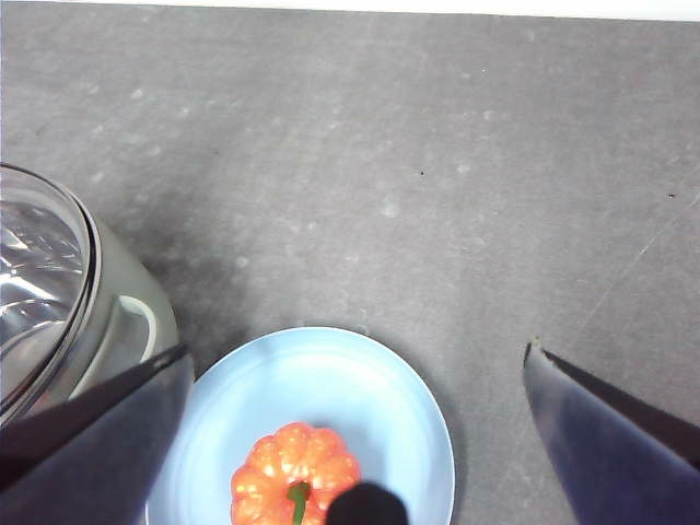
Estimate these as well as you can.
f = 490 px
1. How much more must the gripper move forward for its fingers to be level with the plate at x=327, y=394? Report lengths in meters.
0.191 m.
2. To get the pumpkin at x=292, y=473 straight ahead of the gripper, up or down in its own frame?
Down.
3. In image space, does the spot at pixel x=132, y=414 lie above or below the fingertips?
Below.
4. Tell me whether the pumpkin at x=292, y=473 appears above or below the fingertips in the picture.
Below.
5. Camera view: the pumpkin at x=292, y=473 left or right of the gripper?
Left.
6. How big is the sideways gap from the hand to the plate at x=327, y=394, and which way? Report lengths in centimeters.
Left 2.3 cm.
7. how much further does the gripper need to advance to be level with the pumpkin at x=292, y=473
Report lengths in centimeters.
10.6 cm.
